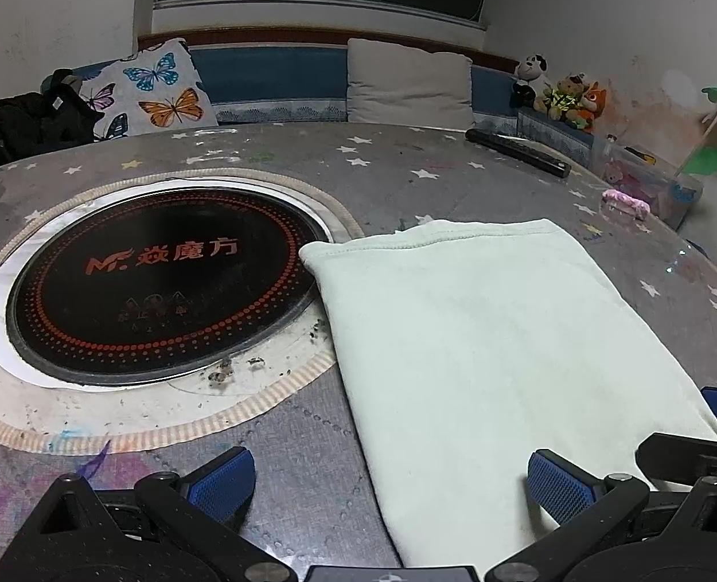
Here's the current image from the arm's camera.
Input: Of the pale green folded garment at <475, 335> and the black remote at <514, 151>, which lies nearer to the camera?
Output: the pale green folded garment
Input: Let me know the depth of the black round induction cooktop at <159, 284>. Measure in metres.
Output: roughly 0.247 m
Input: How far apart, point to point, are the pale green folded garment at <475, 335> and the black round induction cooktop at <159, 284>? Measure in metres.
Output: roughly 0.189 m
